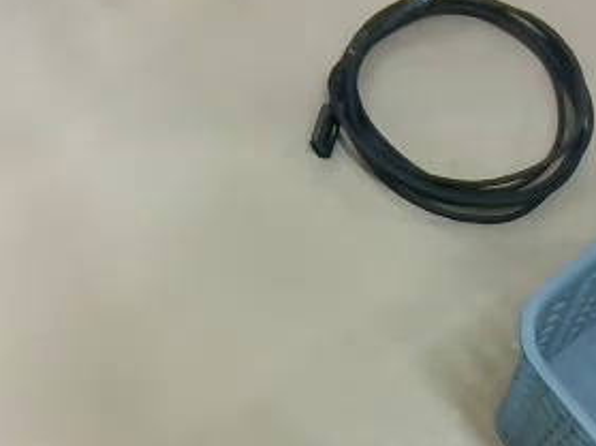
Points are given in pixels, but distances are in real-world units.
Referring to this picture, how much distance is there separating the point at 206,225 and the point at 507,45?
236 millimetres

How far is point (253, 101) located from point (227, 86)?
0.071 feet

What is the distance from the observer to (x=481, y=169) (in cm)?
45.8

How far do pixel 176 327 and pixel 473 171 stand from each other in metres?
0.198

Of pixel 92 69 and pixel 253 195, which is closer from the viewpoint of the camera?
pixel 253 195

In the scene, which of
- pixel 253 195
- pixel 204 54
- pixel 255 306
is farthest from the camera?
pixel 204 54

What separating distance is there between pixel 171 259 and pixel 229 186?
0.057 m

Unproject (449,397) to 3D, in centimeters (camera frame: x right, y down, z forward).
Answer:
(8.0, 9.1, 39.3)

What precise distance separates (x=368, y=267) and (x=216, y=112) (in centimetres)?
14.4

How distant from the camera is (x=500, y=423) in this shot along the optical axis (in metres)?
0.367

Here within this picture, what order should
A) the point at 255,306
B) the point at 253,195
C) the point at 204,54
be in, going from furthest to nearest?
the point at 204,54 > the point at 253,195 > the point at 255,306

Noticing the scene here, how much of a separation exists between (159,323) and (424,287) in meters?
0.149

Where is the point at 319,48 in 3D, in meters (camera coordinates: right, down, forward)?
(0.014, -0.118, 0.509)

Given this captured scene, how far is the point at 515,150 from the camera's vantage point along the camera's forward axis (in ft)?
1.520

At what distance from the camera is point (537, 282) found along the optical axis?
0.421m

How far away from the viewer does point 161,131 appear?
0.484m

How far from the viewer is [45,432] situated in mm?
397

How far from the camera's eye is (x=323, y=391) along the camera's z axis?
39.9cm

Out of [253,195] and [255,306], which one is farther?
[253,195]

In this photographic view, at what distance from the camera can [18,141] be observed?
0.490 metres

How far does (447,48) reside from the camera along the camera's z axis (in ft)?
1.653

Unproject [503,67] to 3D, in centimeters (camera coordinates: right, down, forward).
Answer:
(13.5, -10.5, 49.4)
